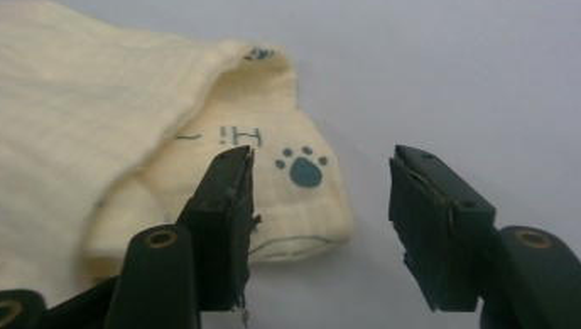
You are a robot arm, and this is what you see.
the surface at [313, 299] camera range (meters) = 0.129
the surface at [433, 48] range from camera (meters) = 0.175
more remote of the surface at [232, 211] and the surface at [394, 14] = surface at [394, 14]
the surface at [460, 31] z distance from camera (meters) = 0.179
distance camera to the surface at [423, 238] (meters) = 0.081
